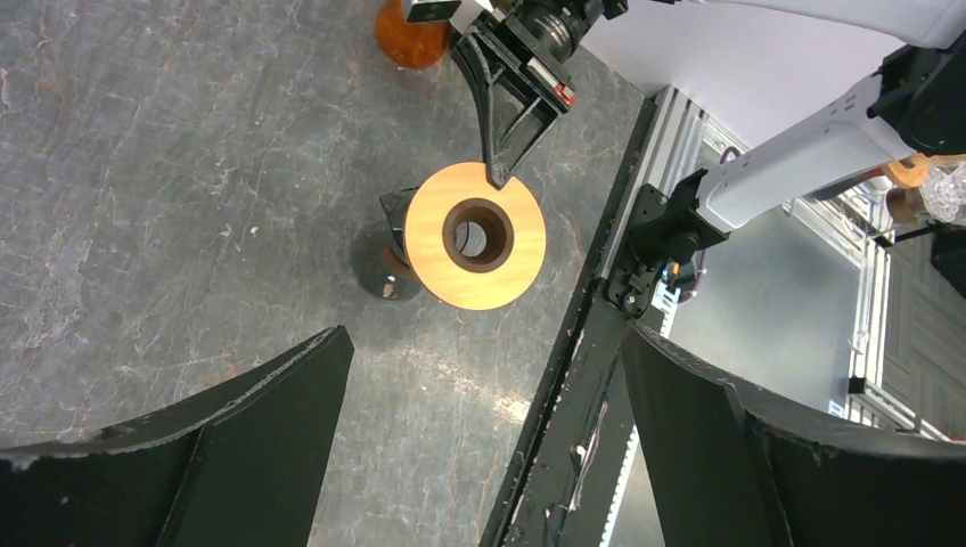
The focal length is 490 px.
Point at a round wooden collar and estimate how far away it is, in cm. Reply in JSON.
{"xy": [477, 282], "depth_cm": 39.2}
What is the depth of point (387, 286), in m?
0.529
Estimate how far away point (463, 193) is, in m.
0.394
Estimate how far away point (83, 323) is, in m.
0.411
